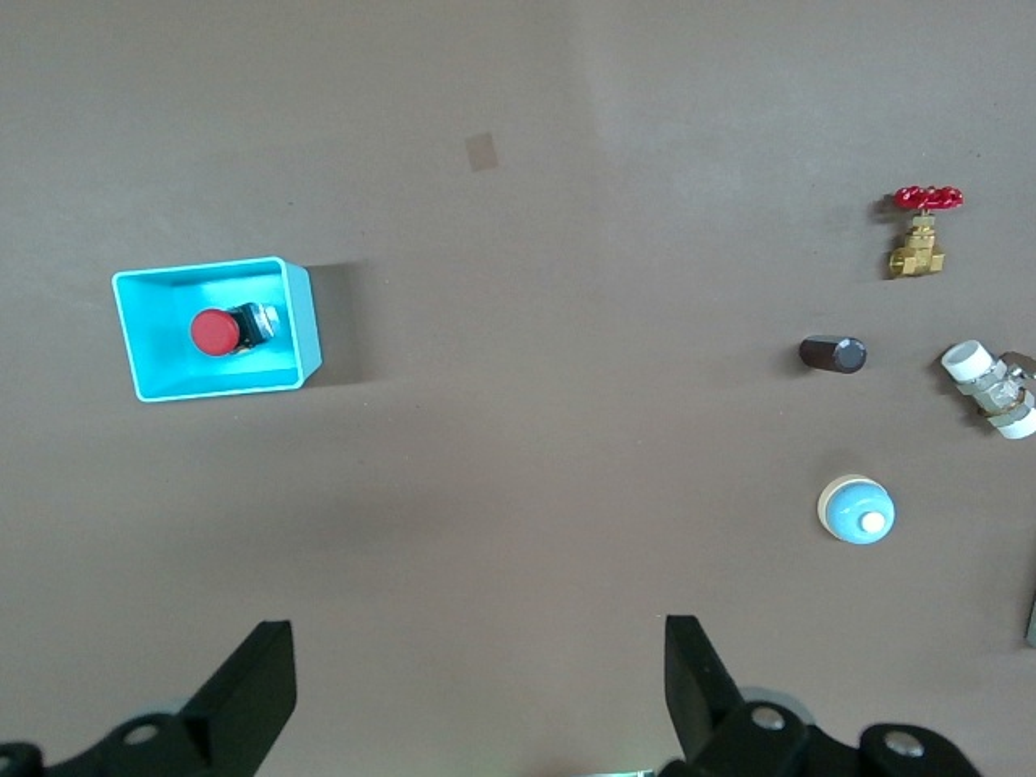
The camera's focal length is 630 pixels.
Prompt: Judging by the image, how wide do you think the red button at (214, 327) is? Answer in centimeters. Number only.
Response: 3.8

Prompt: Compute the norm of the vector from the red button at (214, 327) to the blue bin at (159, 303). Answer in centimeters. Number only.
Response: 8.8

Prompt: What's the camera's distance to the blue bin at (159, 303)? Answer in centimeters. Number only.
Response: 54.9

